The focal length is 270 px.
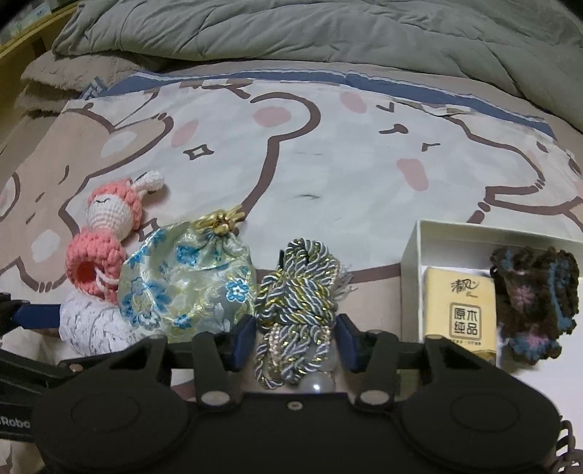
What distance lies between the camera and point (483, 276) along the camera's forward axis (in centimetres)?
16.8

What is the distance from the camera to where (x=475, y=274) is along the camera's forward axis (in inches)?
6.64

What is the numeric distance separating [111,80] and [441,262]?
2.207ft

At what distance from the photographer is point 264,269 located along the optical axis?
0.630ft

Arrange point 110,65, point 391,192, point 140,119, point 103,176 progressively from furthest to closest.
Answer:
point 110,65, point 140,119, point 103,176, point 391,192

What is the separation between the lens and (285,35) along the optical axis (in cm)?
39.4

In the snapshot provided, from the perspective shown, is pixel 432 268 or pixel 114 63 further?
pixel 114 63

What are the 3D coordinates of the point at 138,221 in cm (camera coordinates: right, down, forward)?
(-14.0, -2.8, 20.8)

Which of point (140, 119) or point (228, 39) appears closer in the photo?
point (140, 119)

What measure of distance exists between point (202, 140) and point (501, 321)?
1.071 feet

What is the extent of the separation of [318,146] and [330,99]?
0.311 feet

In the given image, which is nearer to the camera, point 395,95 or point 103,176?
point 103,176

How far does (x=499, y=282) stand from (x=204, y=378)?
7.47 inches

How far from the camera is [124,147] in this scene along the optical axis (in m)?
0.284

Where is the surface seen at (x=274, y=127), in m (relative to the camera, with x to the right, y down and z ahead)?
(-0.025, -0.136, 0.271)

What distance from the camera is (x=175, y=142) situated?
0.892 feet

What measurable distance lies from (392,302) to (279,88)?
0.300 m

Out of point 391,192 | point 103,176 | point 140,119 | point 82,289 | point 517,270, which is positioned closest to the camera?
point 517,270

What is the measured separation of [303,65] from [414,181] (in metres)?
0.330

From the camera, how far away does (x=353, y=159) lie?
0.245 meters

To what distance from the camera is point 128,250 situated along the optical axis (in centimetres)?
20.4

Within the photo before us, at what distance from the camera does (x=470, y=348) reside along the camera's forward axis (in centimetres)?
12.8

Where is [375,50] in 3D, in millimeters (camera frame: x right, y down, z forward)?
(147, -384, 393)
